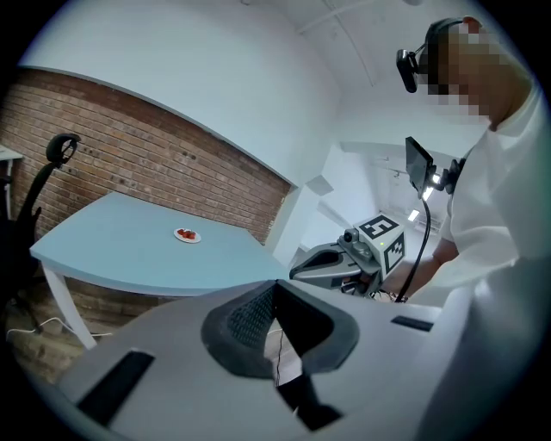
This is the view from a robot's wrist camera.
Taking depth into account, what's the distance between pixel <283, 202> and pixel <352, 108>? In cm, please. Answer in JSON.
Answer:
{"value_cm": 146.0}
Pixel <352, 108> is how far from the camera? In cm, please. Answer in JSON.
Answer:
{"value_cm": 115.3}
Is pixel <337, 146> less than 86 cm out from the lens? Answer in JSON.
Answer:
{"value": false}
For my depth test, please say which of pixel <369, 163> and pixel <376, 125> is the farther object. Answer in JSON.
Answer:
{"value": "pixel <369, 163>"}
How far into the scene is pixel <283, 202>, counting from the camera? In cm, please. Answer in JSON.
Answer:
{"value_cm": 150.6}
